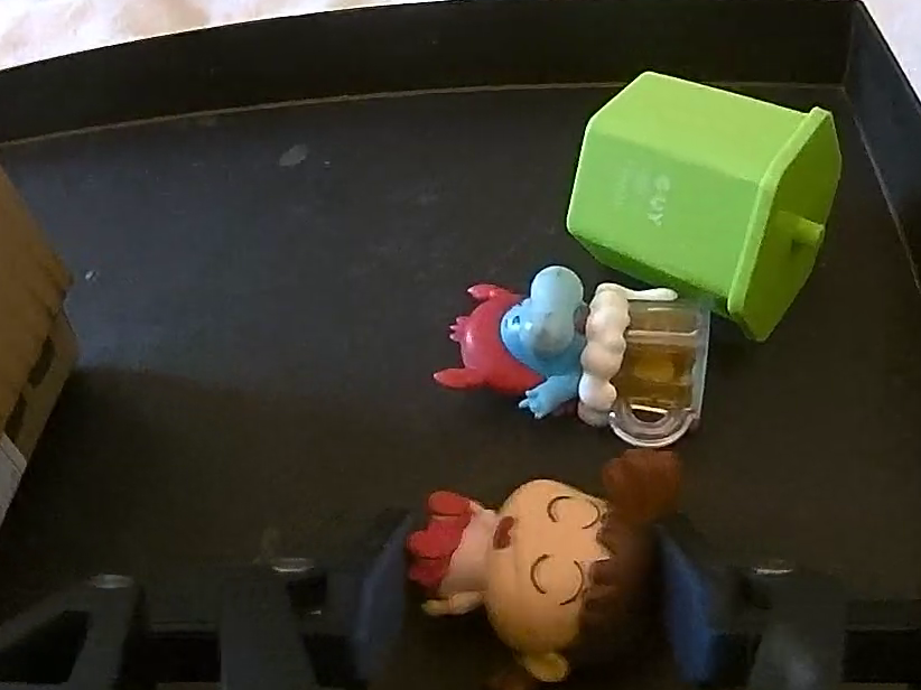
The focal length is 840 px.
1. Where in the image can you see a tipped green bin?
(x=708, y=217)
2. Point to the girl figurine.
(x=551, y=576)
